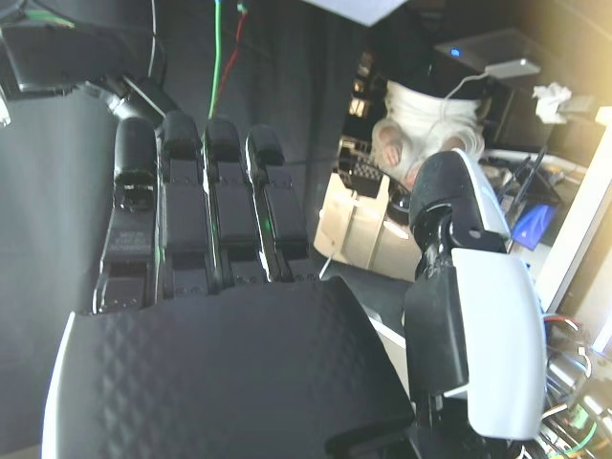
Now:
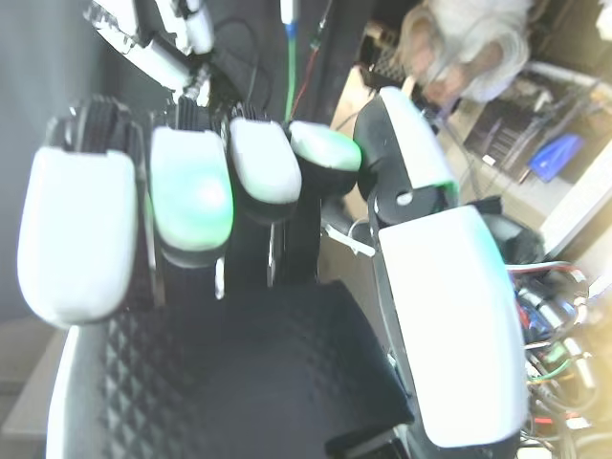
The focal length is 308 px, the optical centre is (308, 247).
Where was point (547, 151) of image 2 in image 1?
[524, 222]
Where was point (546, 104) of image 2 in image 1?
[513, 182]
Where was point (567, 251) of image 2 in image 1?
[562, 308]
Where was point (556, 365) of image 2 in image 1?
[585, 432]
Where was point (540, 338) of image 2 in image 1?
[559, 403]
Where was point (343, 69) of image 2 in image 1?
[324, 173]
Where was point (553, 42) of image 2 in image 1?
[504, 132]
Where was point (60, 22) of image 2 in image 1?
[75, 153]
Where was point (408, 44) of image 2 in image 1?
[380, 149]
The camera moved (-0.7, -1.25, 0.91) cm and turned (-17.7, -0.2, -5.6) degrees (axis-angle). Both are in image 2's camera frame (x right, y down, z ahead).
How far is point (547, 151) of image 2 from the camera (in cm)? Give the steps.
Match in image 1: (524, 222)
Lens distortion: too large to triangulate
Estimated depth ≈ 147.3 cm
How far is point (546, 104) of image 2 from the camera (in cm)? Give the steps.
Match in image 1: (513, 182)
Lens distortion: too large to triangulate
Estimated depth ≈ 162.3 cm
